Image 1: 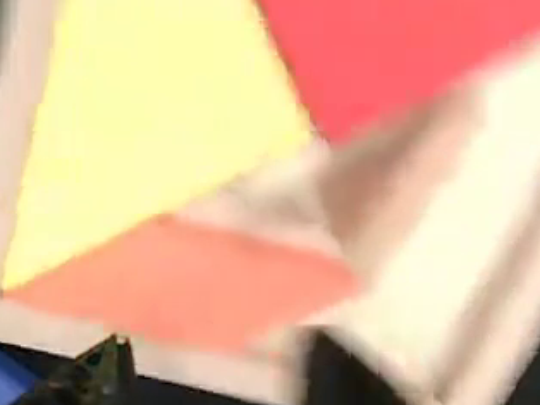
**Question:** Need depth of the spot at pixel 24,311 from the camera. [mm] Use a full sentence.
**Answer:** The spot at pixel 24,311 appears at a camera distance of 164 millimeters.

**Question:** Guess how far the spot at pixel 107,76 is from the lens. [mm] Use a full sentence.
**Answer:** The distance from the camera to the spot at pixel 107,76 comes out to 145 millimeters.

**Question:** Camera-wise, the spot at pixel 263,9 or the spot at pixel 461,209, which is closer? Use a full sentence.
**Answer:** Weighing the spot at pixel 263,9 against the spot at pixel 461,209 for camera distance, the nearer is the spot at pixel 263,9.

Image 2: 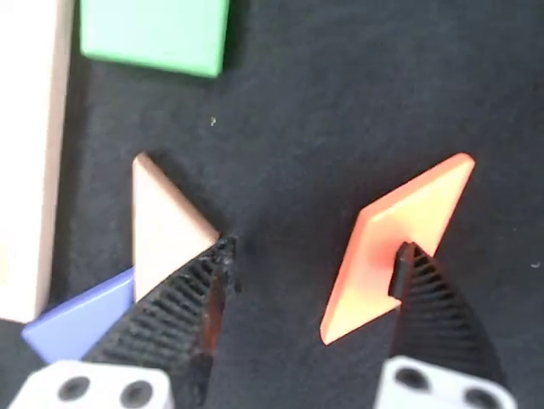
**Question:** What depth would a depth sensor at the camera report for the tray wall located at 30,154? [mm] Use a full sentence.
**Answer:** The range from the camera to the tray wall located at 30,154 is 111 millimeters.

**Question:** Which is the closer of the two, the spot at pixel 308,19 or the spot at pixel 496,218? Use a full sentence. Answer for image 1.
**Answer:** Of the spot at pixel 496,218 and the spot at pixel 308,19, the one nearer the lens is the spot at pixel 308,19.

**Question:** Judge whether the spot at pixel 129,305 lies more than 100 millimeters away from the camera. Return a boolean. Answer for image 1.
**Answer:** true

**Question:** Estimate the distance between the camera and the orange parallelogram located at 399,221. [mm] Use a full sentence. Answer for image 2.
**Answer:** The estimated depth of the orange parallelogram located at 399,221 from the camera is 120 millimeters.

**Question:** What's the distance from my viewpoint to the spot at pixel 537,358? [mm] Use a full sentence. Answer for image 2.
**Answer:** The distance from the camera to the spot at pixel 537,358 comes out to 146 millimeters.

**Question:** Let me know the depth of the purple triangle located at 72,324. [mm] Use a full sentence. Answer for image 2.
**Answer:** The distance from the camera to the purple triangle located at 72,324 is 130 millimeters.

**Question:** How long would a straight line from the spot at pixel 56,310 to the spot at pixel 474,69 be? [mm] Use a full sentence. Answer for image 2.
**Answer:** The spot at pixel 474,69 lies at a distance from the spot at pixel 56,310 of about 152 millimeters.

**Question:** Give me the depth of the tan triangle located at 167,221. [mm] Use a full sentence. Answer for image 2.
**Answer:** As far as I can tell, the tan triangle located at 167,221 is 117 millimeters from the camera.

